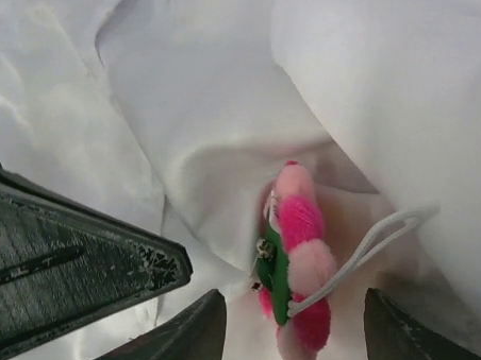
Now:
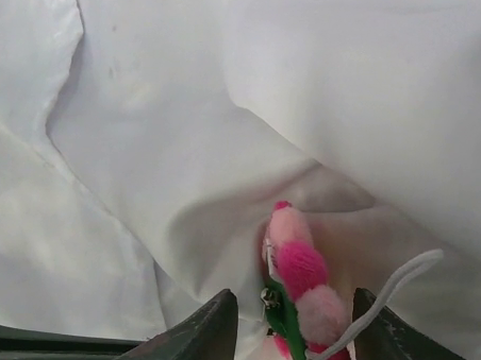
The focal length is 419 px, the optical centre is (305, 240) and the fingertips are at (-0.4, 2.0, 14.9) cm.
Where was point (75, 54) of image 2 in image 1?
out of view
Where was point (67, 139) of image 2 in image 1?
[112, 54]
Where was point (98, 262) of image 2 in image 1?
[117, 179]
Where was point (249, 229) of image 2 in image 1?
[256, 185]
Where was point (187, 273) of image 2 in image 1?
[192, 210]
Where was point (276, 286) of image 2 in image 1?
[272, 238]
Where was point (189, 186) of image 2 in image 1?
[211, 128]
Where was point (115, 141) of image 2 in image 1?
[155, 68]
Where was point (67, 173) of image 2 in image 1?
[106, 87]
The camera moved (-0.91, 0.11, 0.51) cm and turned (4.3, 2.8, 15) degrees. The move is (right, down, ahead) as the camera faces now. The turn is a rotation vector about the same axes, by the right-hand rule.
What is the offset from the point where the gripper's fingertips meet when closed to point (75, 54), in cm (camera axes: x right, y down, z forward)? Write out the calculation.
Same point in image 1: out of view, so can't triangulate
Depth by eye ≈ 21.2 cm
Right of the camera ≈ -11.8 cm
Down from the camera ≈ -9.6 cm
Offset = (right, down, depth) - fingertips = (-11.8, -9.6, 21.2) - (-0.4, 2.0, 14.9) = (-11.4, -11.6, 6.3) cm
Between the fingers? no
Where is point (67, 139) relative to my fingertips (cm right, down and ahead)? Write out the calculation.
Same point in image 1: (112, 54)
Lens distortion: small
Corrected for the turn = (112, 54) rotated by (-4.3, -2.8, -15) degrees = (54, 144)
Disparity in x = 54 - 67 = -13 px
Pixels from centre = 54 - 305 = -251 px
Depth = (focal length × move right - pixels from centre × move ahead) / disparity = (419 × (-0.91) - (-251) × 0.51) / (-13) = (-381.29 - (-128.01)) / (-13) = -253.28 / (-13) = 19.5 cm
Right of the camera ≈ -11.2 cm
Down from the camera ≈ -4.8 cm
Offset = (right, down, depth) - fingertips = (-11.2, -4.8, 19.5) - (-0.4, 2.0, 14.9) = (-10.8, -6.8, 4.6) cm
Between the fingers? no
